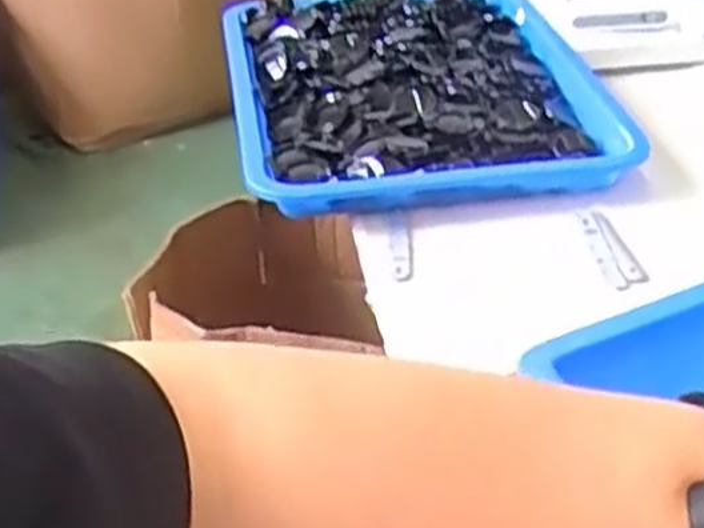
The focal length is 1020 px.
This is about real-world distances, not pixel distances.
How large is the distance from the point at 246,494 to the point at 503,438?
0.08 m

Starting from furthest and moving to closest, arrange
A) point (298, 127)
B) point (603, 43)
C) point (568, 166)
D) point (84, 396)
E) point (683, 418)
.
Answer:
point (603, 43) → point (298, 127) → point (568, 166) → point (683, 418) → point (84, 396)

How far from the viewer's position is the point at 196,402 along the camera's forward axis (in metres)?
0.33

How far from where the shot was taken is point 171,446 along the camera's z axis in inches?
12.51

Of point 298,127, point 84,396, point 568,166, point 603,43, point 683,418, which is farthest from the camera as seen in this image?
point 603,43

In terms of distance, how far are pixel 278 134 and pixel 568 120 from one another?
0.27 m

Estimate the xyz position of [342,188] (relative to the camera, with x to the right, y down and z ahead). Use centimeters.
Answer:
(-0.7, -5.7, 77.2)

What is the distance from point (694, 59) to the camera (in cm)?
102.7

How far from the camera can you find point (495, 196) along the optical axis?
80.7 cm

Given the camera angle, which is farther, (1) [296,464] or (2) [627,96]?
(2) [627,96]

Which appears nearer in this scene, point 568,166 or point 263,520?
point 263,520

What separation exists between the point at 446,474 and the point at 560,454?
4.0cm

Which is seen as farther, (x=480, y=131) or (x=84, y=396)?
(x=480, y=131)

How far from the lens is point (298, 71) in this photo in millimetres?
980

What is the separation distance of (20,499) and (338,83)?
72.8cm

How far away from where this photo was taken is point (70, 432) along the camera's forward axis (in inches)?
11.84

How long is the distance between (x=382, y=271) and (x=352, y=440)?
42.2cm

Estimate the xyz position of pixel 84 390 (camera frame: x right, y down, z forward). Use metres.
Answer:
(-0.080, 0.038, 0.315)

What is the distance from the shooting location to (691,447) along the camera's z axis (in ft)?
1.11

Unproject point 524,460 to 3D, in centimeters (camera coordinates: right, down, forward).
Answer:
(5.5, 6.3, 32.5)

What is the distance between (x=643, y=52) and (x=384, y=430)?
2.653 feet

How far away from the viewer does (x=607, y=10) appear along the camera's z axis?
1.07 metres

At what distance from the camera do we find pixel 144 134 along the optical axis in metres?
2.60
